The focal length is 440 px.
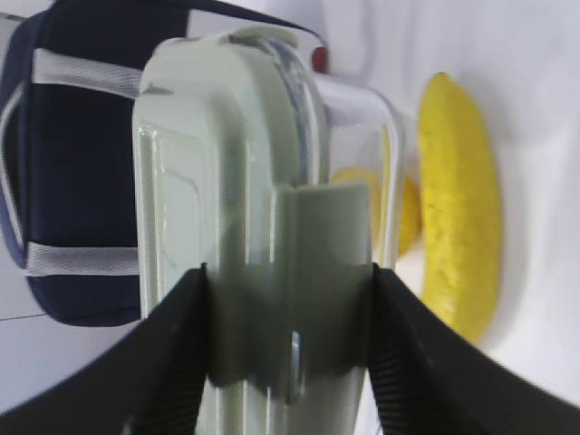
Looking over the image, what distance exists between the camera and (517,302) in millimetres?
255

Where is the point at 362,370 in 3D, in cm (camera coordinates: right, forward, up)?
(1.7, 11.0, -4.2)

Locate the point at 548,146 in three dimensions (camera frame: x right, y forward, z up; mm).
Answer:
(138, 242, 30)

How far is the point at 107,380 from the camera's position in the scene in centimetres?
6.9

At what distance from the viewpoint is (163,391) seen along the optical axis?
2.85 inches

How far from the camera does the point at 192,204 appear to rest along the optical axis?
4.69 inches

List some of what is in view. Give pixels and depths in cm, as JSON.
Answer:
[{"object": "lunch box", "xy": [236, 162], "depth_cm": 9.8}]

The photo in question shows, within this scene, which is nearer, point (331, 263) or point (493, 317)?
point (331, 263)

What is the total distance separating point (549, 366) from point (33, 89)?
0.328 metres

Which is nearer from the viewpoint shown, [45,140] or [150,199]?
[150,199]

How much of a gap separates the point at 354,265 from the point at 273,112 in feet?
0.125

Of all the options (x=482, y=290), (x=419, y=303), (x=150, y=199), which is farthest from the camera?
(x=482, y=290)

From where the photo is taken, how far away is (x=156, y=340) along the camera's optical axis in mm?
81

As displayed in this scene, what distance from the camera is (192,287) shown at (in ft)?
0.333

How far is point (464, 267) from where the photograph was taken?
24.4cm

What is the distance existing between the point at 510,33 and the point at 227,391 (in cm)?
25.2

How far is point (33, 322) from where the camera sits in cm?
104.1
